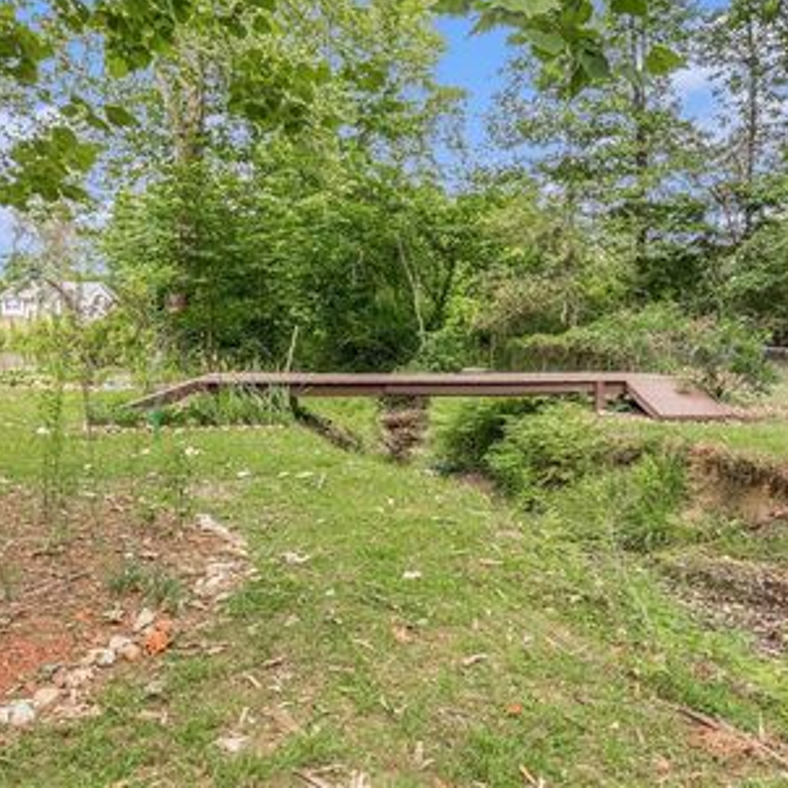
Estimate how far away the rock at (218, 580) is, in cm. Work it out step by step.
Edges: (230, 562), (205, 597)
Real size: about 18.0 cm
Apparent size = sqrt((230 - 205)^2 + (597 - 562)^2) = 43 px
Focal length: about 800 px
Depth = focal length * real size / apparent size = 800 * 18.0 / 43 = 334.9 cm
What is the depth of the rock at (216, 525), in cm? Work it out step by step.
Edges: (196, 517), (236, 535)
Real size: about 22.4 cm
Apparent size = sqrt((236 - 196)^2 + (535 - 517)^2) = 44 px
Depth = focal length * real size / apparent size = 800 * 22.4 / 44 = 407.3 cm
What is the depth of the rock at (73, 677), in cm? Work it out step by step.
Edges: (53, 680), (94, 675)
Real size: about 12.6 cm
Apparent size = sqrt((94 - 53)^2 + (680 - 675)^2) = 41 px
Depth = focal length * real size / apparent size = 800 * 12.6 / 41 = 245.9 cm
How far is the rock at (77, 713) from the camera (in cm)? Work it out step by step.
Edges: (52, 717), (102, 710)
Real size: about 14.2 cm
Apparent size = sqrt((102 - 52)^2 + (717 - 710)^2) = 50 px
Depth = focal length * real size / apparent size = 800 * 14.2 / 50 = 227.2 cm
